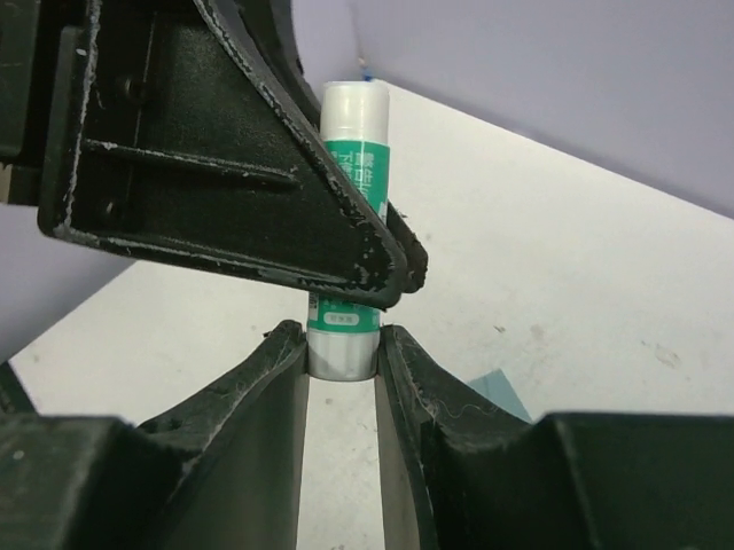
Q1. The spot at (460, 209) from the spot at (591, 347), distance (mm)? A rough figure will do. Answer in JSON.
A1. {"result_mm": 239}

Q2. From the camera's viewpoint, is the spot at (184, 330) closer in than the spot at (311, 133)? Answer in JSON.
A2. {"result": false}

Q3. How far away from the viewer does the spot at (382, 206) sit (mm)? A rough figure will do. Answer in JSON.
A3. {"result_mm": 126}

